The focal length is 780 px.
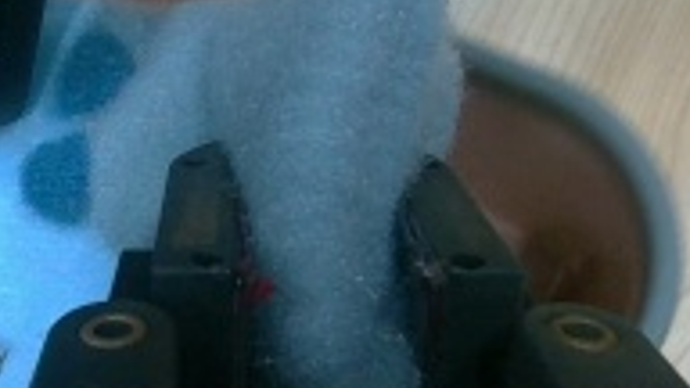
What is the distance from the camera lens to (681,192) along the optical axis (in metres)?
0.23

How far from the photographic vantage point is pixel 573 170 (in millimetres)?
170

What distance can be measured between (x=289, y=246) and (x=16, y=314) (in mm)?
52

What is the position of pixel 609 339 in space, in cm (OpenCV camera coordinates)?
(2.4, 1.3, 7.6)

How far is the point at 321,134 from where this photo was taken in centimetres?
8.4

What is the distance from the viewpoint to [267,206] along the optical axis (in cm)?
8.3

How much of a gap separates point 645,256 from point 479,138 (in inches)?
2.32

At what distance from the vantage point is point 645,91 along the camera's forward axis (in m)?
0.24

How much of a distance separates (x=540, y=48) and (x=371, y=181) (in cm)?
17.9

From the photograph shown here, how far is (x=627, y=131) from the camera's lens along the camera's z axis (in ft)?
0.48

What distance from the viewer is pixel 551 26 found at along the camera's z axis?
0.25 meters

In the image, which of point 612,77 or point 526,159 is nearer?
point 526,159

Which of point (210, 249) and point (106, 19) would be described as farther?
point (106, 19)

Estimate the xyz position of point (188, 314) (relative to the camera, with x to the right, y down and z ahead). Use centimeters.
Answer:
(-1.4, 1.1, 7.0)

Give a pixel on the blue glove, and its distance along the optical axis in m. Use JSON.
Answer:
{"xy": [8, 199], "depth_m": 0.117}

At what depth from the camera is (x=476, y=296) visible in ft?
0.24

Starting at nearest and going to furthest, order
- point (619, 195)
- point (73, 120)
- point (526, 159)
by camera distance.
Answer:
1. point (73, 120)
2. point (619, 195)
3. point (526, 159)

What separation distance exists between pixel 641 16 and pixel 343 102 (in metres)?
0.19
